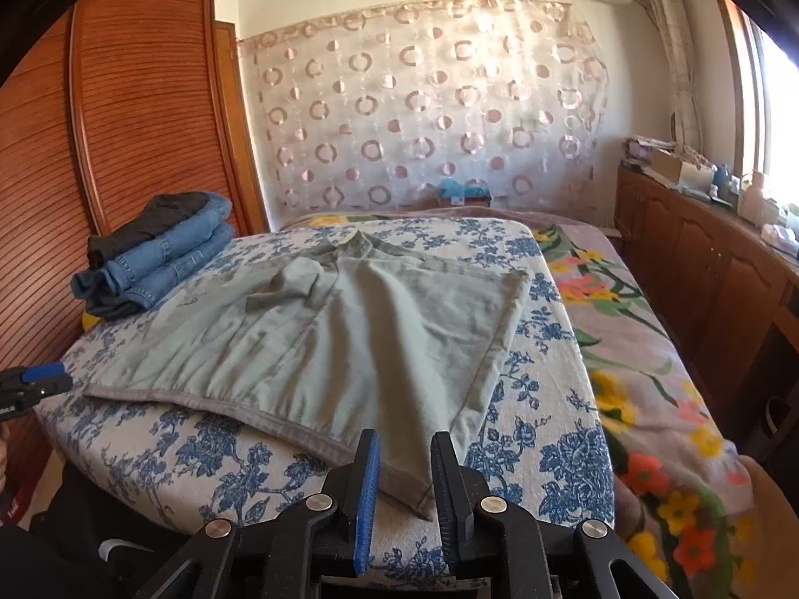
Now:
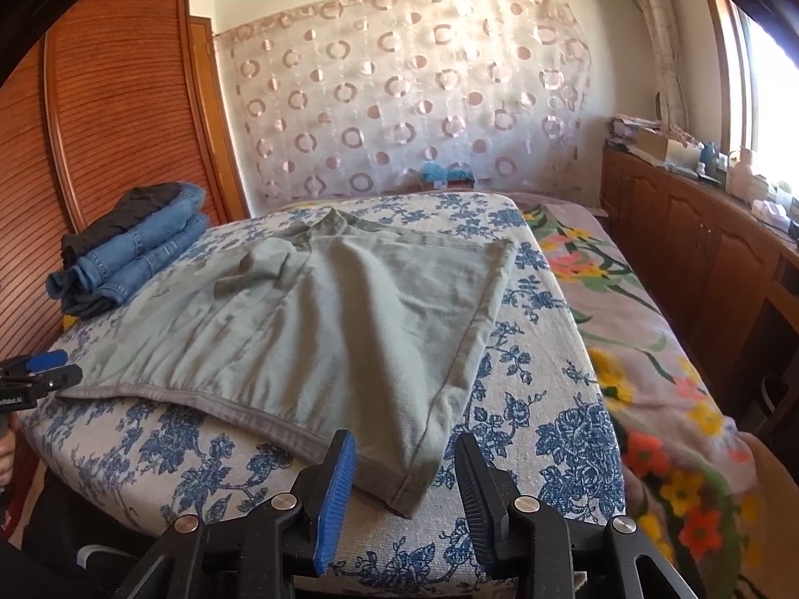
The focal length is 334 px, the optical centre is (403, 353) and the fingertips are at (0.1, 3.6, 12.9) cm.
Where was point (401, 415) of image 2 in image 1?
[426, 433]
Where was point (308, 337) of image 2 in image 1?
[340, 357]
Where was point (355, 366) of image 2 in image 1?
[384, 387]
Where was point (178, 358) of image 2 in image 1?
[214, 369]
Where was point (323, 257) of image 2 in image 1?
[350, 279]
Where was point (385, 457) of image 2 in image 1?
[411, 469]
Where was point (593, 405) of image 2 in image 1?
[591, 430]
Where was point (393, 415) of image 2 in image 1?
[418, 433]
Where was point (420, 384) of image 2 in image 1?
[441, 406]
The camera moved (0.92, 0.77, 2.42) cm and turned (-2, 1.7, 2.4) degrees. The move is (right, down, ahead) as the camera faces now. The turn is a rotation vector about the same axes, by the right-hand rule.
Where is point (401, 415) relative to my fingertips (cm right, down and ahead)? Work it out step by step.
Same point in image 1: (426, 433)
Lens distortion: small
Corrected for the turn = (426, 433) rotated by (2, -1.7, -2.4) degrees = (419, 420)
Disparity in x = 419 - 401 = 18 px
Pixels from centre = 419 - 403 = 16 px
Depth = (focal length * move right - pixels from centre * move ahead) / disparity = (334 * 0.92 - 16 * 2.42) / 18 = (307.28 - 38.72) / 18 = 268.56 / 18 = 14.9 cm
Right of the camera = (x - centre x) * depth / focal length = (401 - 403) * 14.9 / 334 = -0.1 cm
Down from the camera = (y - centre y) * depth / focal length = (415 - 353) * 14.9 / 334 = 2.8 cm
From the fingertips = (right, down, depth) - fingertips = (-0.1, 2.8, 14.9) - (0.1, 3.6, 12.9) = (-0.2, -0.8, 2.0) cm
Between the fingers? no
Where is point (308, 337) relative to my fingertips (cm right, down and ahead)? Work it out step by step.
Same point in image 1: (340, 357)
Lens distortion: small
Corrected for the turn = (340, 357) rotated by (2, -1.7, -2.4) degrees = (330, 348)
Disparity in x = 330 - 308 = 22 px
Pixels from centre = 330 - 403 = -73 px
Depth = (focal length * move right - pixels from centre * move ahead) / disparity = (334 * 0.92 - (-73) * 2.42) / 22 = (307.28 - (-176.66)) / 22 = 483.94 / 22 = 22.0 cm
Right of the camera = (x - centre x) * depth / focal length = (308 - 403) * 22.0 / 334 = -6.3 cm
Down from the camera = (y - centre y) * depth / focal length = (337 - 353) * 22.0 / 334 = -1.1 cm
From the fingertips = (right, down, depth) - fingertips = (-6.3, -1.1, 22.0) - (0.1, 3.6, 12.9) = (-6.4, -4.7, 9.1) cm
Between the fingers? no
